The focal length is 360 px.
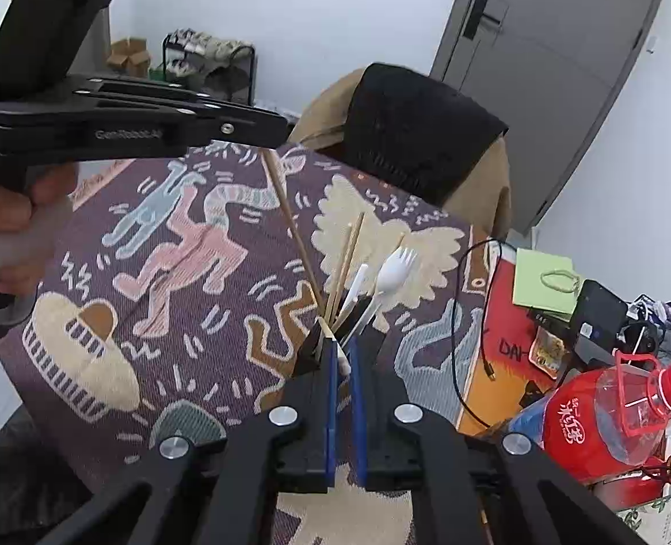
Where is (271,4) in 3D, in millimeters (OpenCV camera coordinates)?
(-352, -1449, 1493)

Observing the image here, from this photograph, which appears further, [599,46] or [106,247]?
[599,46]

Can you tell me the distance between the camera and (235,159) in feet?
2.051

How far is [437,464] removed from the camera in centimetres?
6.4

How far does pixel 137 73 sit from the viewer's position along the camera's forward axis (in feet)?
6.780

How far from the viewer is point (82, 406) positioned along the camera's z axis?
312 mm

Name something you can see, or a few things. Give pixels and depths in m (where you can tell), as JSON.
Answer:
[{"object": "white spork", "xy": [393, 271]}, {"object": "chopstick", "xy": [289, 217]}, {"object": "black holder", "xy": [307, 358]}, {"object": "patterned cloth", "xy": [68, 275], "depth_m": 0.406}]

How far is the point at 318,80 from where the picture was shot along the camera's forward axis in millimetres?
1755

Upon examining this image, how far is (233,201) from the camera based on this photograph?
55.3 centimetres

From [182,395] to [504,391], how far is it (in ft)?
1.363

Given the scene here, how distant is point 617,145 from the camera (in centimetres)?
104.0

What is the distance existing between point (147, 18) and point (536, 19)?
247.7 centimetres

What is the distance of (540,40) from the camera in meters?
1.127

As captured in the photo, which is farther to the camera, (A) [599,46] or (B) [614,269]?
(A) [599,46]

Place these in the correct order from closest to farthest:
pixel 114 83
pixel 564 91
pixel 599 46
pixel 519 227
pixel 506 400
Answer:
pixel 114 83
pixel 506 400
pixel 599 46
pixel 564 91
pixel 519 227

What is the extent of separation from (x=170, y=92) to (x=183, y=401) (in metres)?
0.318

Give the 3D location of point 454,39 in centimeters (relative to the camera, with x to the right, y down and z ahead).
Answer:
(55.5, -107.2, 131.0)

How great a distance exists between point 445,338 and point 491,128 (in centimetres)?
44.0
